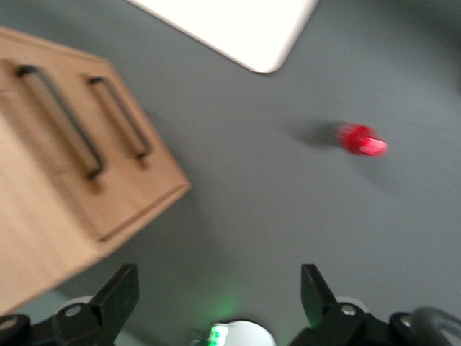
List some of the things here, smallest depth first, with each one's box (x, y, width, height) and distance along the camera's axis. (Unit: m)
1. wooden drawer cabinet: [0, 27, 190, 286], 0.368 m
2. white rectangular board: [127, 0, 191, 73], 0.554 m

